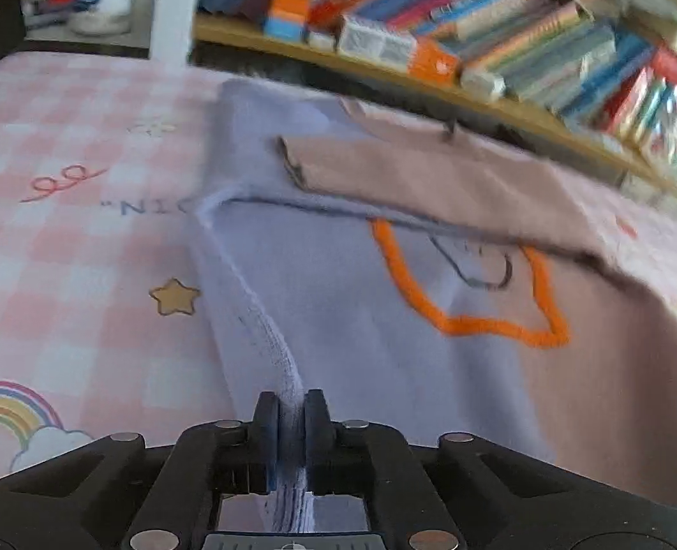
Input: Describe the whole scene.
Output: A black gripper is pinching the edge of a lavender and dusty pink garment that has an orange outline design on it. The garment lies partly folded on a pink and white checked cloth decorated with a star, a rainbow and a cloud. Behind it is a wooden shelf full of colourful books.
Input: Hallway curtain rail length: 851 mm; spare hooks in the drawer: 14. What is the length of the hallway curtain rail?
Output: The hallway curtain rail is 851 mm long.
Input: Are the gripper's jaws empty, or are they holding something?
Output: Holding something
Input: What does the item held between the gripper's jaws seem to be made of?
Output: It seems to be made of soft knitted fabric.
Input: Need depth of point (502, 89) from the camera. Reply in plain English.
Output: I'd say 58.2 cm.
Input: Point (582, 406) further away than point (427, 531)? Yes or no?
Output: yes
Input: Say how far point (427, 531) is from point (355, 127). Reply in plain English.
Output: 40.3 cm
Input: Camera-to-bookshelf located at (454, 33) range? Reply in plain English.
Output: It's about 55.7 cm away.
